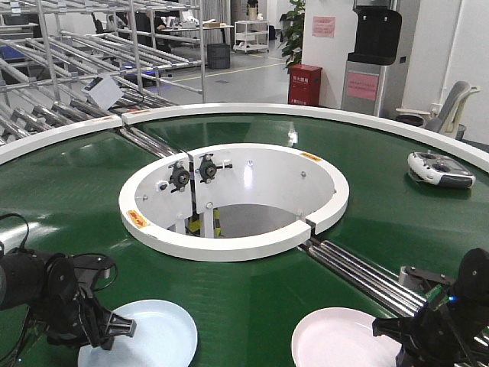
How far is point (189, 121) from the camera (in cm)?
176.6
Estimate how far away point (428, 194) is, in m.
1.11
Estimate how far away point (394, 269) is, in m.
0.81
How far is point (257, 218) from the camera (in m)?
2.43
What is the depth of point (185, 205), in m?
1.29
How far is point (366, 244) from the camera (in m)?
0.88
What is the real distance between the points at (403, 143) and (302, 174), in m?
0.56
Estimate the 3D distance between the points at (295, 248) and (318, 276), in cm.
9.1
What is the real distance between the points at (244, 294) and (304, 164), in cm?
60.9
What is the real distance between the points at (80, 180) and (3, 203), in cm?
21.8
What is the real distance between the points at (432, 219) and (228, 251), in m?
0.56
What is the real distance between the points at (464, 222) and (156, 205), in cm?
86.6
